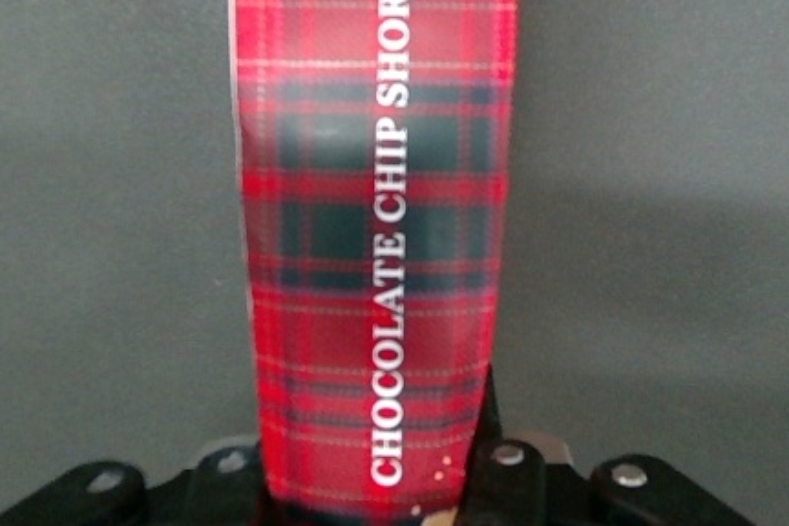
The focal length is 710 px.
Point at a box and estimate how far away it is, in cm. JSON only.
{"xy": [371, 81], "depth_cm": 9.0}
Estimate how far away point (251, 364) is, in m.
0.187
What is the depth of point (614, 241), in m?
0.185
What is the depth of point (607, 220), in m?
0.184
